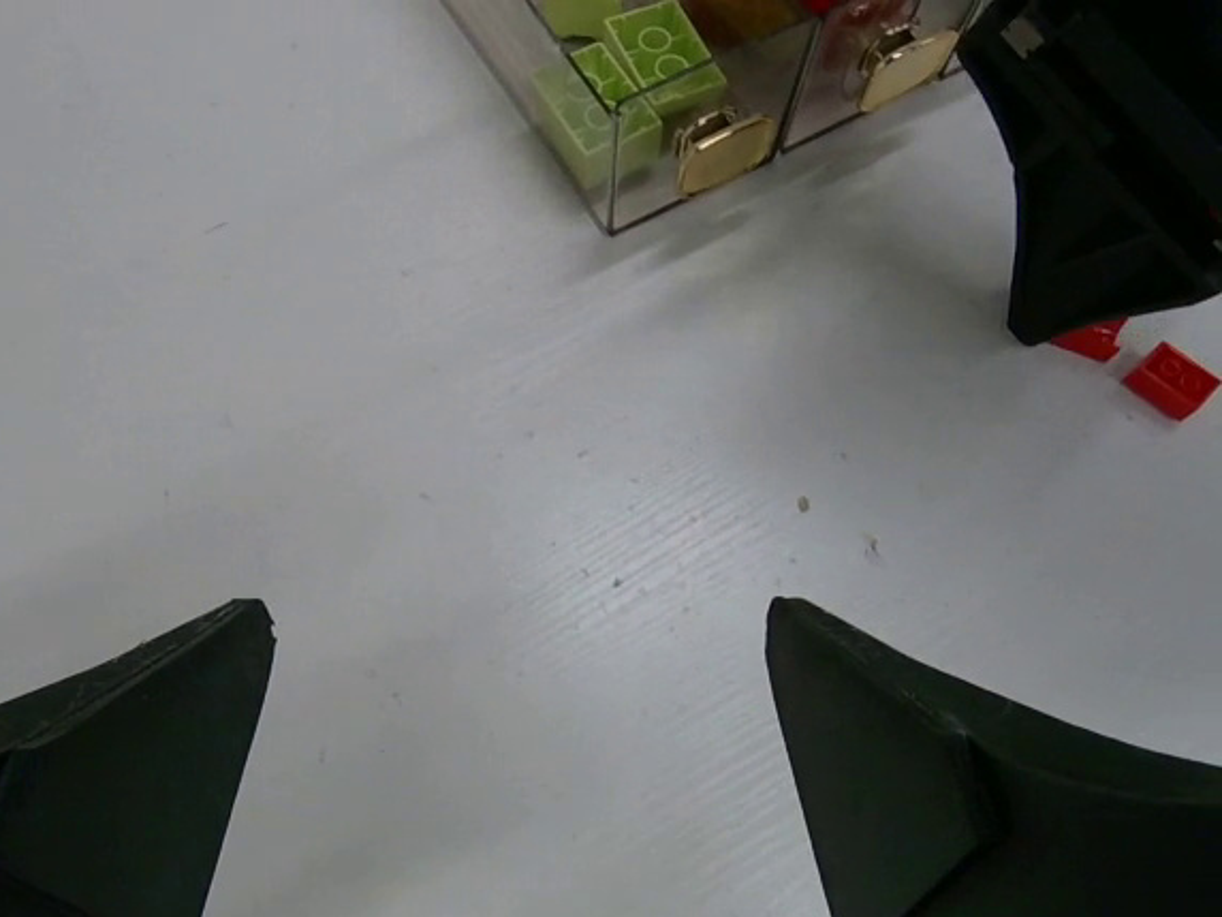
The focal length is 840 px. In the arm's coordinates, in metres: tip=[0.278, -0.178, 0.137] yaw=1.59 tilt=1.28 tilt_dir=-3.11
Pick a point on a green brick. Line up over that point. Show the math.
Green brick: pixel (577, 122)
Where the gripper would land: (543, 725)
Offset right in the picture ≈ 0.015 m
Offset up in the picture ≈ 0.206 m
Picture right, in the arm's axes = (cos(yaw), sin(yaw)) = (cos(1.59), sin(1.59)) = (-0.019, 1.000)
Picture up, in the arm's axes = (-sin(yaw), cos(yaw)) = (-1.000, -0.019)
Move = offset right × picture right + offset up × picture up = 0.015 × (-0.019, 1.000) + 0.206 × (-1.000, -0.019) = (-0.206, 0.011) m
Target = tip + move = (0.278, -0.178) + (-0.206, 0.011) = (0.072, -0.167) m
Length of the move = √((-0.206)² + 0.011²) = 0.206 m
Lined up already (within 0.02 m)? 0.206 ≥ 0.02, so no
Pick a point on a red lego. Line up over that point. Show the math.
Red lego: pixel (1171, 383)
Where the gripper would land: (543, 725)
Offset right in the picture ≈ 0.222 m
Offset up in the picture ≈ 0.114 m
Picture right, in the arm's axes = (cos(yaw), sin(yaw)) = (cos(1.59), sin(1.59)) = (-0.019, 1.000)
Picture up, in the arm's axes = (-sin(yaw), cos(yaw)) = (-1.000, -0.019)
Move = offset right × picture right + offset up × picture up = 0.222 × (-0.019, 1.000) + 0.114 × (-1.000, -0.019) = (-0.118, 0.220) m
Target = tip + move = (0.278, -0.178) + (-0.118, 0.220) = (0.160, 0.042) m
Length of the move = √((-0.118)² + 0.220²) = 0.250 m
Lined up already (within 0.02 m)? 0.250 ≥ 0.02, so no
